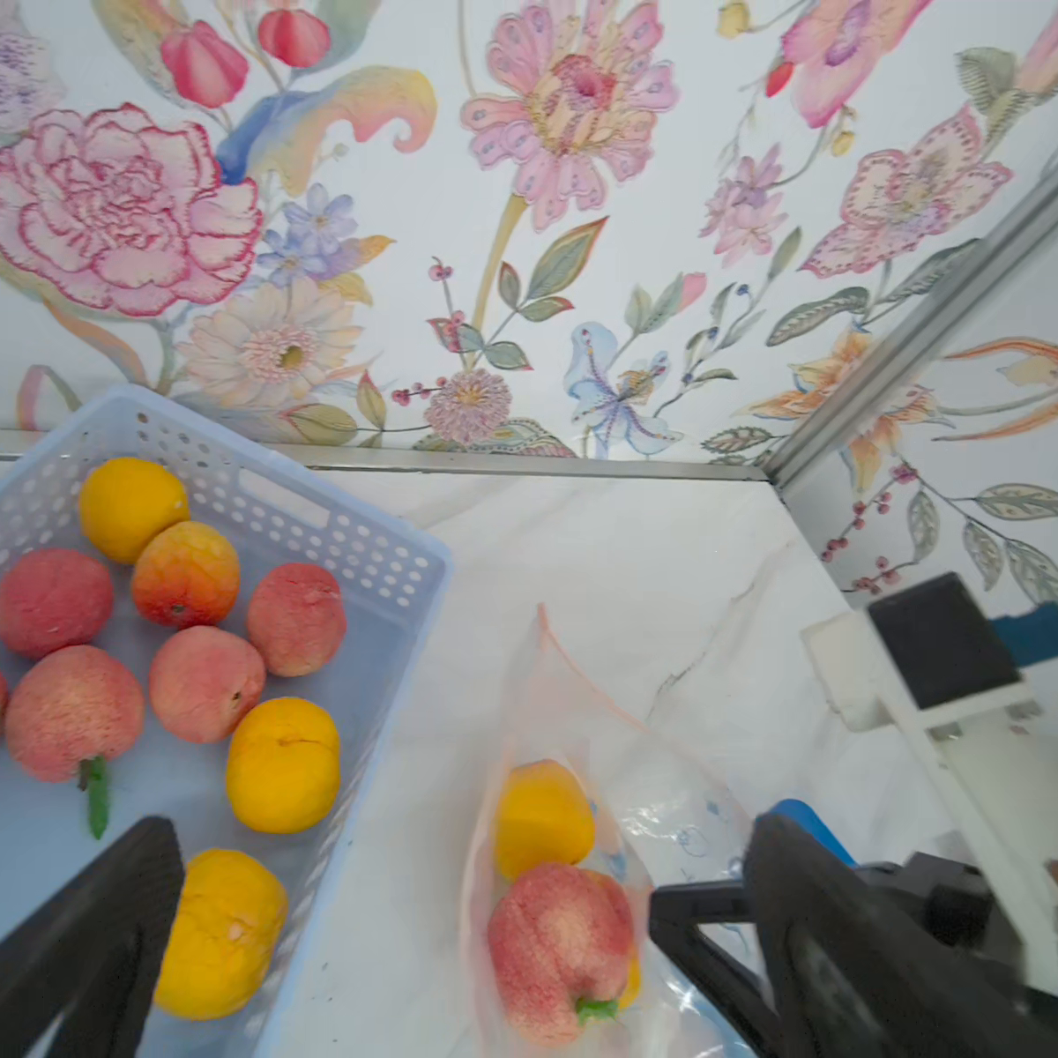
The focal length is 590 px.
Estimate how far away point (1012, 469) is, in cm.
59.0
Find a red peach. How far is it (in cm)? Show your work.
Location: (205, 670)
Edge pixels: (162, 646), (242, 716)
Size in pixels = sqrt((242 - 162)^2 + (716 - 646)^2) = 106 px
Real size: about 5.7 cm
Distance from the camera = focal length * real size / size in pixels = 590 * 5.7 / 106 = 31.7 cm
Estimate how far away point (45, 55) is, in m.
0.31
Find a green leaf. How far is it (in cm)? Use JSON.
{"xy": [811, 314], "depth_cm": 62.2}
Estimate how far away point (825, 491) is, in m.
0.77
